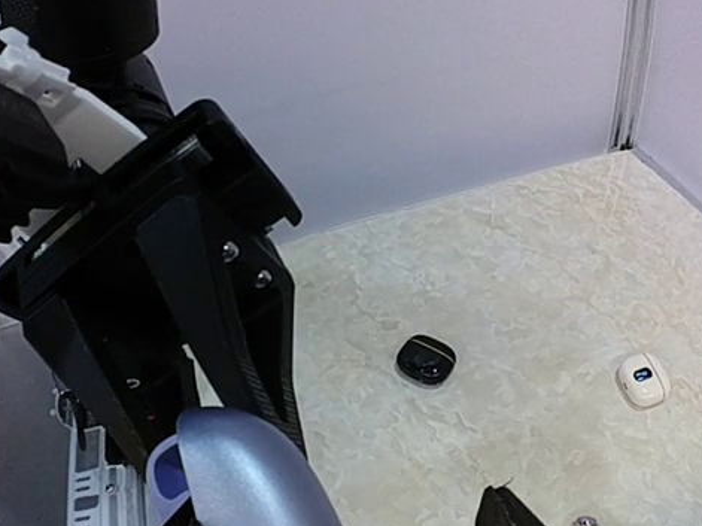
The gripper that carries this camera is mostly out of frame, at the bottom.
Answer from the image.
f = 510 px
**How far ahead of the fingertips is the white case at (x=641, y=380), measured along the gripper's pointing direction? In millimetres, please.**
255mm

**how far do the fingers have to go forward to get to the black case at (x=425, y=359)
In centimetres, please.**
32.0cm

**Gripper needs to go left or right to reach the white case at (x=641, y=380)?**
right

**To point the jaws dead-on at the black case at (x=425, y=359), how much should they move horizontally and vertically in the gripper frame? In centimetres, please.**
right: 7.7cm, then down: 19.7cm

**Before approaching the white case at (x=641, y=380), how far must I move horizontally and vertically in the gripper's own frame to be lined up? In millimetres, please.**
right: 274mm, then down: 187mm

